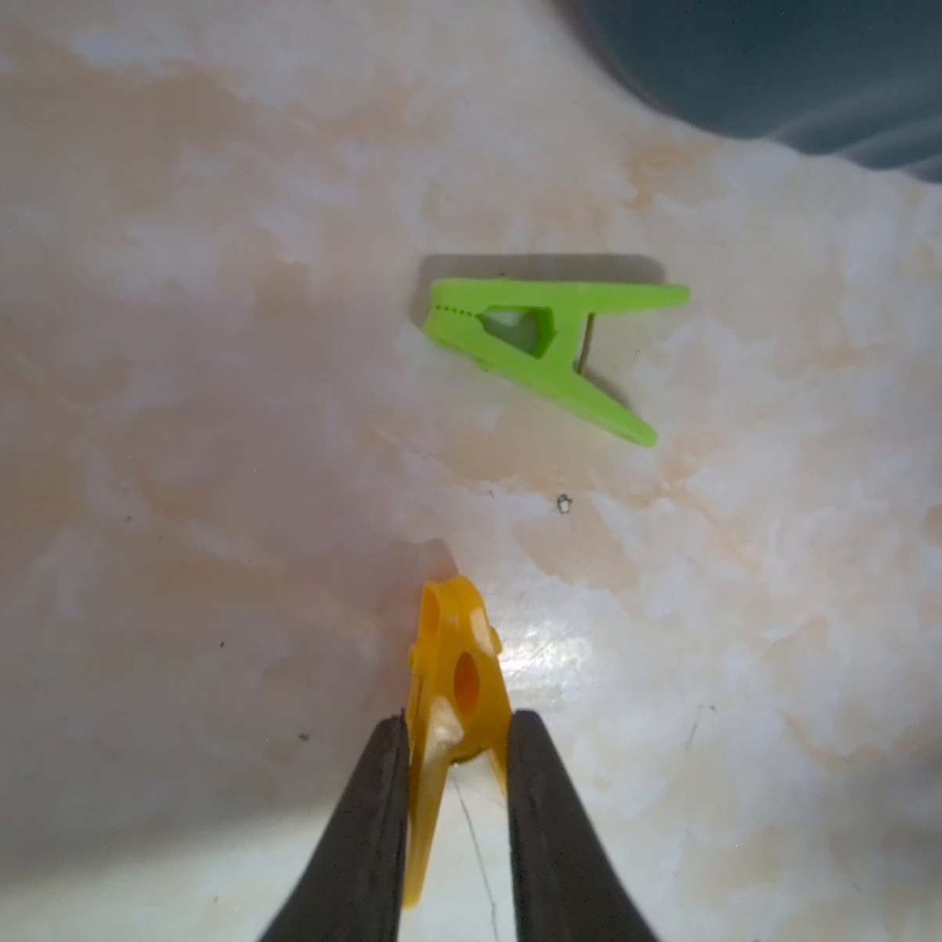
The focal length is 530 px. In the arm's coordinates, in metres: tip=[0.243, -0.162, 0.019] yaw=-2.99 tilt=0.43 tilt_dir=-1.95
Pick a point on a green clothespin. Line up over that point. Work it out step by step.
Green clothespin: at (538, 344)
Going straight down, the gripper lands at: (447, 753)
Offset right in the image ≈ 0.018 m
Offset up in the image ≈ 0.069 m
Image right, in the arm's axes = (cos(yaw), sin(yaw)) = (cos(-2.99), sin(-2.99)) = (-0.989, -0.151)
Image up, in the arm's axes = (-sin(yaw), cos(yaw)) = (0.151, -0.989)
Move = offset right × image right + offset up × image up = 0.018 × (-0.989, -0.151) + 0.069 × (0.151, -0.989) = (-0.007, -0.071) m
Goal = tip + move = (0.243, -0.162) + (-0.007, -0.071) = (0.236, -0.233) m
Length of the move = √((-0.007)² + (-0.071)²) = 0.071 m
Lined up before moving (within 0.02 m)? 0.071 ≥ 0.02, so no
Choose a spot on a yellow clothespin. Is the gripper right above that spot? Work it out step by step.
Yellow clothespin: at (456, 651)
Going straight down, the gripper lands at: (447, 753)
Offset right in the image ≈ 0.001 m
Offset up in the image ≈ 0.019 m
Image right, in the arm's axes = (cos(yaw), sin(yaw)) = (cos(-2.99), sin(-2.99)) = (-0.989, -0.151)
Image up, in the arm's axes = (-sin(yaw), cos(yaw)) = (0.151, -0.989)
Move = offset right × image right + offset up × image up = 0.001 × (-0.989, -0.151) + 0.019 × (0.151, -0.989) = (0.002, -0.019) m
Goal = tip + move = (0.243, -0.162) + (0.002, -0.019) = (0.245, -0.181) m
Length of the move = √(0.002² + (-0.019)²) = 0.019 m
Lined up (within 0.02 m)? 0.019 < 0.02, so yes
